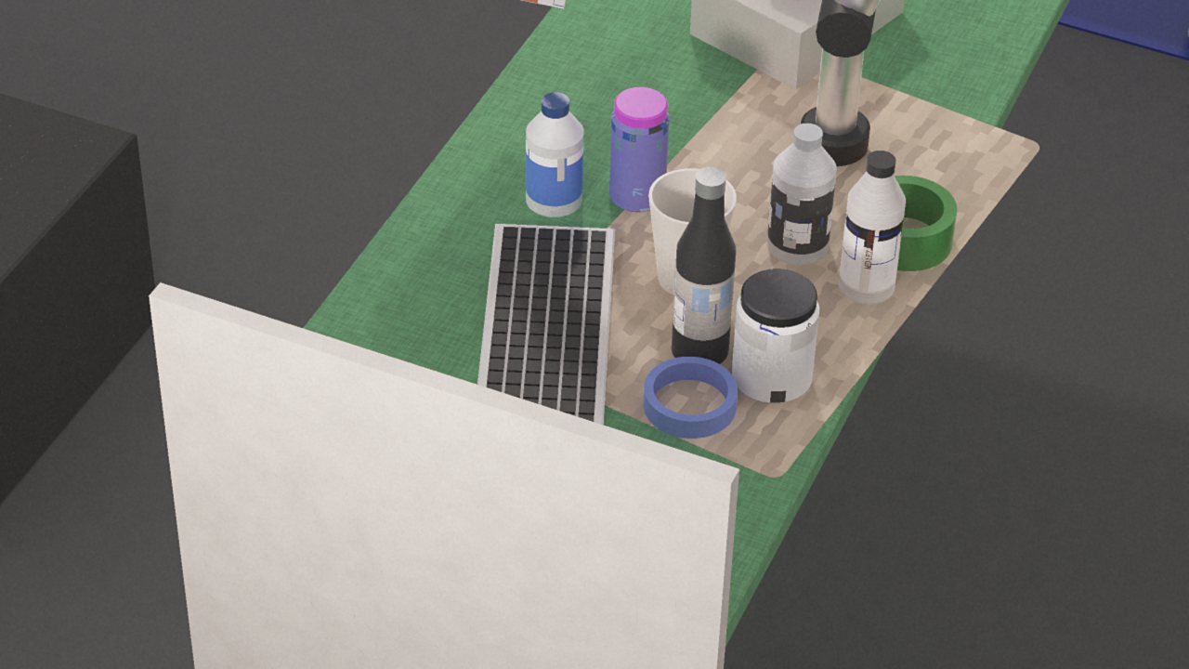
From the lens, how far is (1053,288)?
4.138m

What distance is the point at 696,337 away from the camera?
2755 mm

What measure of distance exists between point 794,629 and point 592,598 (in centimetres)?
116.3

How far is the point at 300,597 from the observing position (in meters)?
2.685

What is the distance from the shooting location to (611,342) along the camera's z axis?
2811 mm

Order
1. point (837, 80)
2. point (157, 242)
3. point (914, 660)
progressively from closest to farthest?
point (837, 80) → point (914, 660) → point (157, 242)

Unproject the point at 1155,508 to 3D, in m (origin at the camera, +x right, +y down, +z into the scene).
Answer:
(0.788, 0.245, 3.797)

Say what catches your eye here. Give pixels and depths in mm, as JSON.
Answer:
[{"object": "jar", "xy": [637, 147], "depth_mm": 2897}, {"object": "bottle", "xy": [872, 232], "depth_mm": 2796}]

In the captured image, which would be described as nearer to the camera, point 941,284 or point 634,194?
point 634,194

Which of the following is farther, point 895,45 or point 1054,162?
point 1054,162

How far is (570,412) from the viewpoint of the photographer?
106.65 inches

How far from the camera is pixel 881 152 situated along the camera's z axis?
2776 mm

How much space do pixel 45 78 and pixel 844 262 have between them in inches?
80.14

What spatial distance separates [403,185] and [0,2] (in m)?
0.859

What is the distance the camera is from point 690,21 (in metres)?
3.197

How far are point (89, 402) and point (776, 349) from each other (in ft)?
5.005

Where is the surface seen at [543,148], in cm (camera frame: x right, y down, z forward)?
(-5.4, -20.0, 289.6)

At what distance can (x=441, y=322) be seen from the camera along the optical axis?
9.279ft
